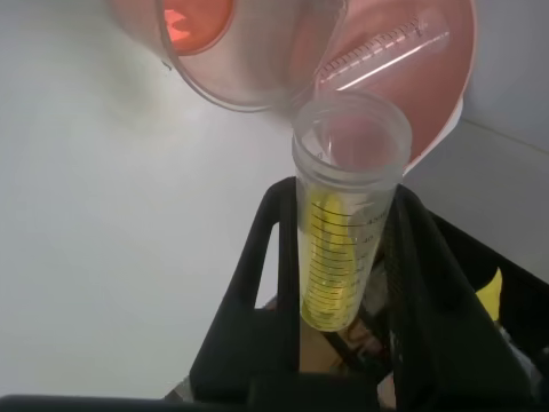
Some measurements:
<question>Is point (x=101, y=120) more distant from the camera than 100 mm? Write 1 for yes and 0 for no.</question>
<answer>1</answer>
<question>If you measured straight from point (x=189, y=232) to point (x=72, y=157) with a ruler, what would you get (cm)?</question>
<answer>Around 10.3 cm, point to point.</answer>
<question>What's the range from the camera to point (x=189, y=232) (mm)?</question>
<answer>Somewhere near 308 mm.</answer>
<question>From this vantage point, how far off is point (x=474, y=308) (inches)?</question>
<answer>It's 3.0 in away.</answer>
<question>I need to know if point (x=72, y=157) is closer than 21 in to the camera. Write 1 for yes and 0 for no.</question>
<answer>1</answer>
